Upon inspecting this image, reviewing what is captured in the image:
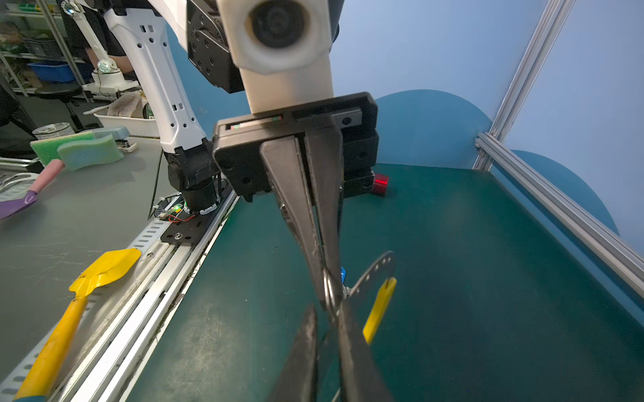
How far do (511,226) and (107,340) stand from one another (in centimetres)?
76.6

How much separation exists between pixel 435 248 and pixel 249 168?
44.3 cm

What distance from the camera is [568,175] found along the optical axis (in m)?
0.504

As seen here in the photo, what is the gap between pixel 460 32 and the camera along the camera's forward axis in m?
0.572

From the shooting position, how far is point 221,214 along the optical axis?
1.651 ft

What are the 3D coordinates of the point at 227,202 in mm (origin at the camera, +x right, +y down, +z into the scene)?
(-225, 31, 535)

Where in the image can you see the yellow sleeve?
[379, 311]

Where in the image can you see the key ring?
(347, 291)

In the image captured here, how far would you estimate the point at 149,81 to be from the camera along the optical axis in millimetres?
344

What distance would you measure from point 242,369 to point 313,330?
28.1 centimetres

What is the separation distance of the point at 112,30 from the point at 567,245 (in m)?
0.894

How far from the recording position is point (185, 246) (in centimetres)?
43.2

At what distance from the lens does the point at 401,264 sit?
0.425 metres

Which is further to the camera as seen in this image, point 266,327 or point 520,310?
point 520,310

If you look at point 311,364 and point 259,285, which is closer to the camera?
point 311,364

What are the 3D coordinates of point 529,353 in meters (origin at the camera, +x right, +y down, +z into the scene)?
(0.289, 0.216, 0.315)

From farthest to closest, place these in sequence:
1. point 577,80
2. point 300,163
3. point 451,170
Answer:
point 451,170 > point 577,80 > point 300,163

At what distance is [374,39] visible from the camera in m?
0.588

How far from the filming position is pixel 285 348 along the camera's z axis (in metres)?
0.306
